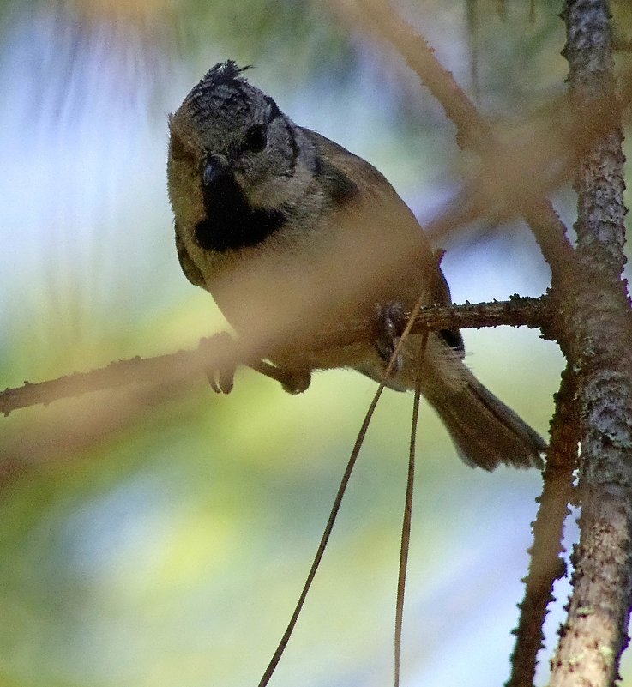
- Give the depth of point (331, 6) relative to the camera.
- 248 mm.
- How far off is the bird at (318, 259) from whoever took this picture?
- 293 mm.
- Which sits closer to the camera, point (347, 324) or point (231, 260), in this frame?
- Point (347, 324).
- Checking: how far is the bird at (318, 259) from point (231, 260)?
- 22 mm.
